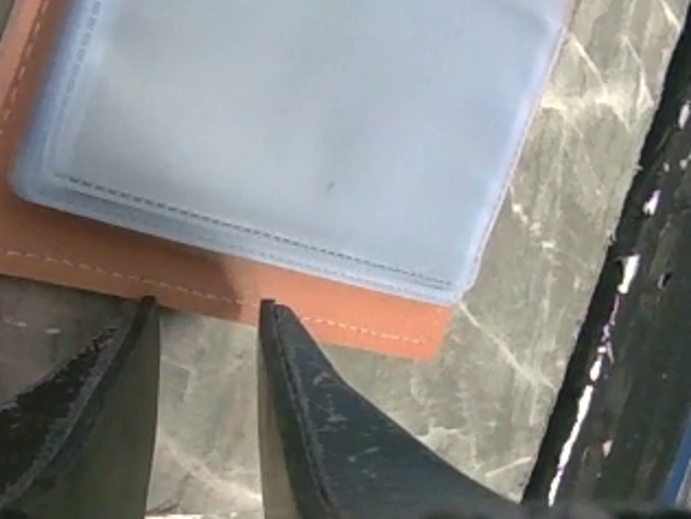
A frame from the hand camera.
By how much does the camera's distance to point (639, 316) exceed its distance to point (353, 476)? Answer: Looks like 17.3 cm.
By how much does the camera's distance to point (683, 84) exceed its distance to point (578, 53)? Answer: Looks like 3.1 cm.
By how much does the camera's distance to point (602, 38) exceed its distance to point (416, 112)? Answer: Looks like 4.6 cm.
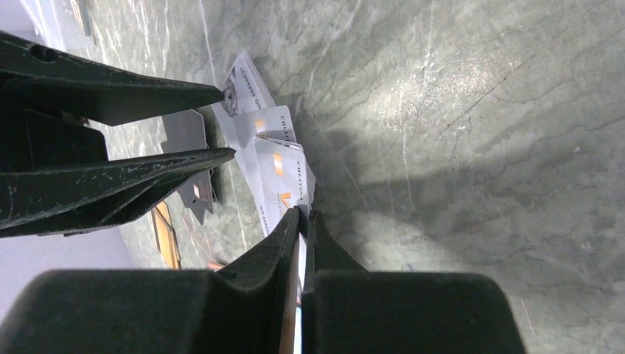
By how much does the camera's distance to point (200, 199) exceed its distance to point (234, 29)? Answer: Looks like 9.5 cm.
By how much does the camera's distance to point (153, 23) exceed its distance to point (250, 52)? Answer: Looks like 7.6 cm.
